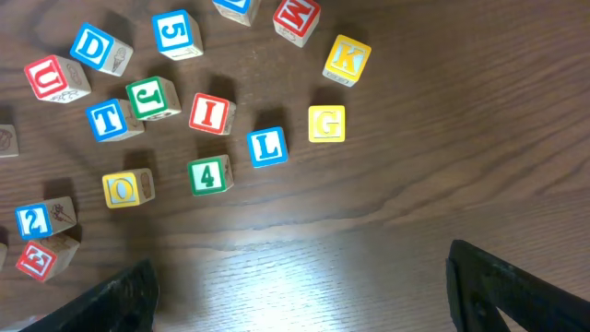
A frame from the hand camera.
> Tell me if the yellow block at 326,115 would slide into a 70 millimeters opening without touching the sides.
Yes.
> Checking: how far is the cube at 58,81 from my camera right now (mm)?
253 millimeters.
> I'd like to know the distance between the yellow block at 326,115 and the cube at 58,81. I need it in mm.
231 millimeters.
